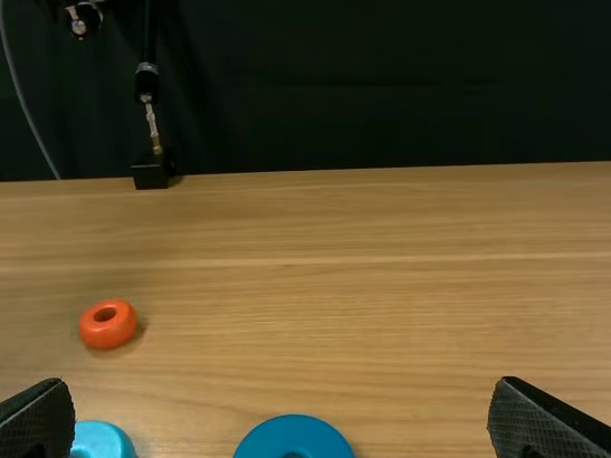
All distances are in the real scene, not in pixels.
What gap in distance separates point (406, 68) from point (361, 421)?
53.2 cm

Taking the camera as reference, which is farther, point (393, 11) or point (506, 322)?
point (393, 11)

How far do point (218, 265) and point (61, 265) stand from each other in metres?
0.165

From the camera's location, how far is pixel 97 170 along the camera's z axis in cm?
73.5

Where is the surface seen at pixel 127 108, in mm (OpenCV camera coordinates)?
(-284, -192, 680)

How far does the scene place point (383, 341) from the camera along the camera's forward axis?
32.2cm

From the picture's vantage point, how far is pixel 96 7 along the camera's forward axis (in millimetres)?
489

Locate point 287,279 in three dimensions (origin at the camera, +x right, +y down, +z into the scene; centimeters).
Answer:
(-1.7, 4.6, 39.3)

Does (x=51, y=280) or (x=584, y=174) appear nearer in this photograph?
(x=51, y=280)

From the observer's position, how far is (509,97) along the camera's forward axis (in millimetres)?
658

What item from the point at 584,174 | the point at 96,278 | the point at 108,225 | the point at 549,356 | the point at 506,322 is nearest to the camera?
the point at 549,356

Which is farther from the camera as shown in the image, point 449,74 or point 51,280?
point 449,74

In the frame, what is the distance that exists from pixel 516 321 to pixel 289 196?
0.976 ft

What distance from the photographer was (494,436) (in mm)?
94

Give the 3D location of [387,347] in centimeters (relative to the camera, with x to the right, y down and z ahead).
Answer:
(5.9, 8.7, 31.6)

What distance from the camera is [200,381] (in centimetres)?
29.1

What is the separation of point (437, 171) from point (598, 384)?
0.360 m

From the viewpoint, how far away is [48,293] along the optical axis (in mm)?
384

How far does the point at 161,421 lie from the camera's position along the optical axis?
0.864 ft

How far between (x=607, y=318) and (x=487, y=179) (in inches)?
10.48

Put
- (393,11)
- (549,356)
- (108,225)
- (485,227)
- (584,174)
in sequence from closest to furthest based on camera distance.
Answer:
(549,356)
(485,227)
(108,225)
(584,174)
(393,11)

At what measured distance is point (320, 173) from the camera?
1.983 ft

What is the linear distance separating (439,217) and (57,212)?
1.524 feet
